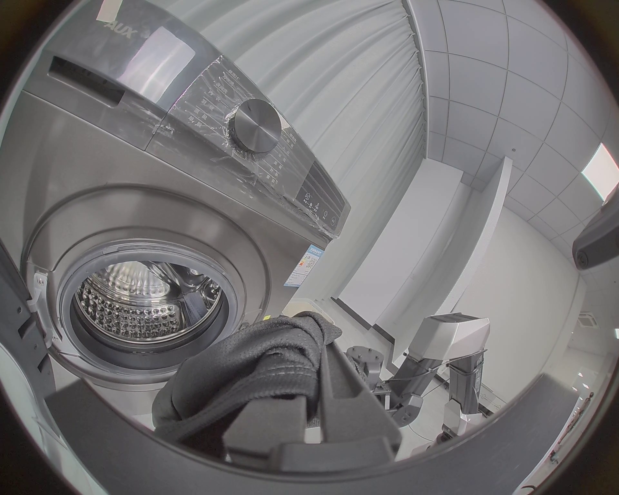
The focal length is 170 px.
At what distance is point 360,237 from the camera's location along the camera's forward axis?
193.6 cm

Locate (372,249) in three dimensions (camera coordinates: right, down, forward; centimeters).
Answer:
(94.8, 3.9, 242.2)

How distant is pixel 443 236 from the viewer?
2104 mm

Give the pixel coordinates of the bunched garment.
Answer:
(258,367)

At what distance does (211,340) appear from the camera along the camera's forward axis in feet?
1.050

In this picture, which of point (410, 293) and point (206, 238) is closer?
point (206, 238)

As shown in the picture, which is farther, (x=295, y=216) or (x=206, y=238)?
(x=295, y=216)

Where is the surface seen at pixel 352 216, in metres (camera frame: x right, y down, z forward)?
(0.409, -0.288, 1.535)

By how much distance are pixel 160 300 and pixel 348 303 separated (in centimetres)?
237.5

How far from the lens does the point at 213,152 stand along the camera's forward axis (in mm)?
145

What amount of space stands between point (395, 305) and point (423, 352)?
2418 millimetres

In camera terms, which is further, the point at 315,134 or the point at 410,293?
the point at 410,293

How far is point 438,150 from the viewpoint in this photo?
2037mm

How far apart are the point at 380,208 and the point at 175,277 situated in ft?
6.708

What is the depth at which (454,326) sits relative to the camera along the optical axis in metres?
0.196

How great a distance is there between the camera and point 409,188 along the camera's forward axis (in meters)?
2.341

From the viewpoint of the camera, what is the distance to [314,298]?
6.603 ft

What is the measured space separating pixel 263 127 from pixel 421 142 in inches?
113.15
